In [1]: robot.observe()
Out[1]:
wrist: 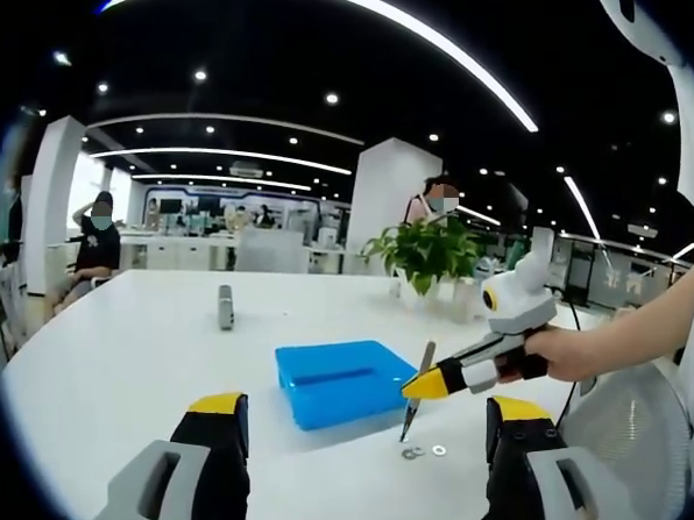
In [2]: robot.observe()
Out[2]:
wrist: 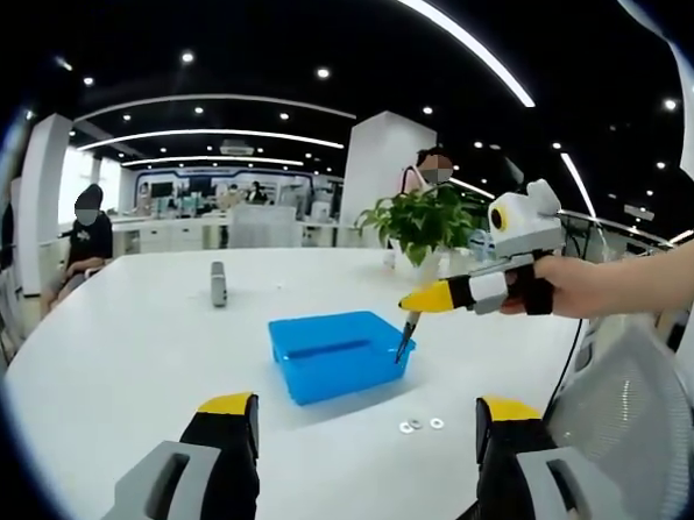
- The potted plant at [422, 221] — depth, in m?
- 0.697 m
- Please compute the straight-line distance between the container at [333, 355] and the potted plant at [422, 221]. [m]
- 0.500 m
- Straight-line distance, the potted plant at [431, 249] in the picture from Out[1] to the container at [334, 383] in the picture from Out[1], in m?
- 0.528 m
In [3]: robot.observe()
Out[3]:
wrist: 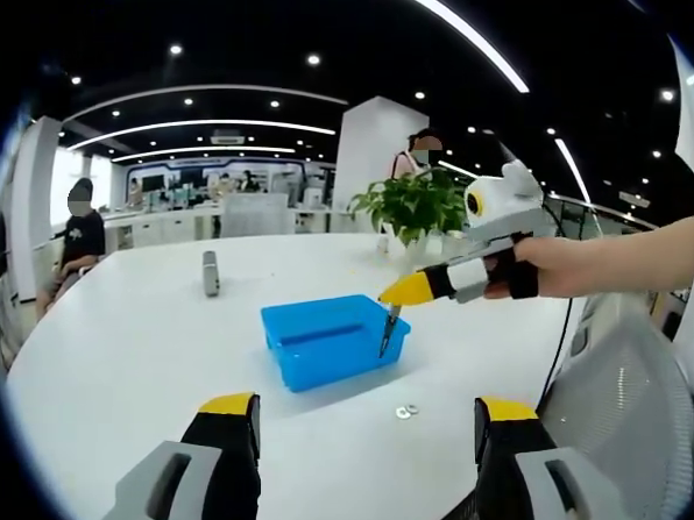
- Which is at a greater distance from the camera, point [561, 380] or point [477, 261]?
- point [561, 380]
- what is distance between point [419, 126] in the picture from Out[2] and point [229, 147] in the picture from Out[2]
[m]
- 3.755 m
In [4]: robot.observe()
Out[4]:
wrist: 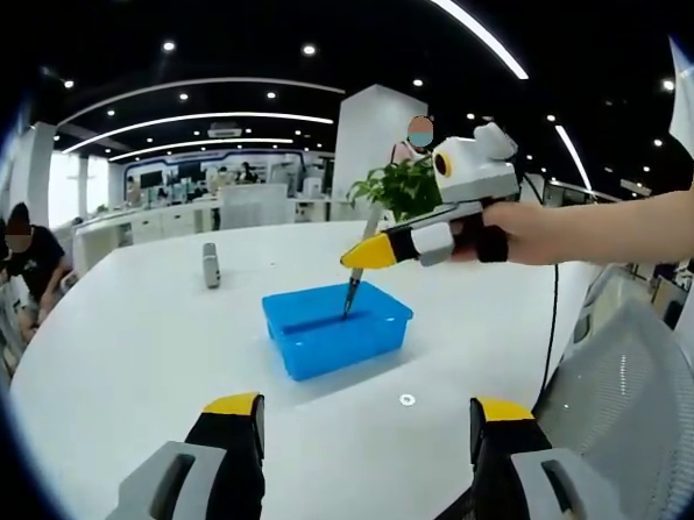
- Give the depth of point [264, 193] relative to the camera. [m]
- 1.664 m
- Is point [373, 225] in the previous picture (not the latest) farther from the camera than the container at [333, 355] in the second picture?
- yep
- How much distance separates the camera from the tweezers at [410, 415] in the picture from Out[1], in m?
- 0.219 m
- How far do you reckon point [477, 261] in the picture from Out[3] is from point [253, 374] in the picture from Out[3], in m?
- 0.274 m
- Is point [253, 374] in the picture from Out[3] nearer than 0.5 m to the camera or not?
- yep
